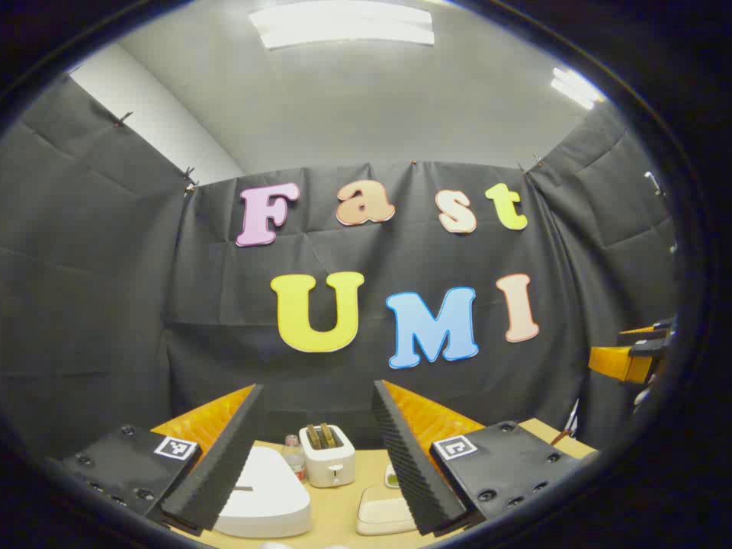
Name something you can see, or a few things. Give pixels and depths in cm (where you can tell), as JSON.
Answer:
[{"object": "wooden table", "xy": [340, 503]}, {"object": "white rice cooker", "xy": [262, 496]}, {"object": "toaster", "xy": [327, 455], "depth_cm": 49.5}]

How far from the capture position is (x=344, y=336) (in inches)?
34.73

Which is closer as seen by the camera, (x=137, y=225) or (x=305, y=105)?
(x=137, y=225)

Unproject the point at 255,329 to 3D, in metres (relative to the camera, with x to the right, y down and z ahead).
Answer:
(-0.427, 0.251, 0.863)

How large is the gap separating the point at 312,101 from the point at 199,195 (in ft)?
5.395

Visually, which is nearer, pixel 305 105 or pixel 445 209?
pixel 445 209

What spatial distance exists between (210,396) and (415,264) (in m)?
1.077

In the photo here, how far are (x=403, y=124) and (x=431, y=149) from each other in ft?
1.518

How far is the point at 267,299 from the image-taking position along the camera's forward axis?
0.907m

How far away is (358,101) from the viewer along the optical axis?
5.877 ft

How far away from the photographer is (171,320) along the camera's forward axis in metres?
0.806

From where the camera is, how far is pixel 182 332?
0.803 m

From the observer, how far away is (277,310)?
0.896m

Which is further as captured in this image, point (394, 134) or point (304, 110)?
point (394, 134)

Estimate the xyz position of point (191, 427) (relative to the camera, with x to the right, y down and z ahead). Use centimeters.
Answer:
(-7.7, 8.5, 7.1)

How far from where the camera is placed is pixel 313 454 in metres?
0.499

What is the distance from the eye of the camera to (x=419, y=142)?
7.435ft

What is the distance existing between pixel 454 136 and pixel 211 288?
2.737 metres
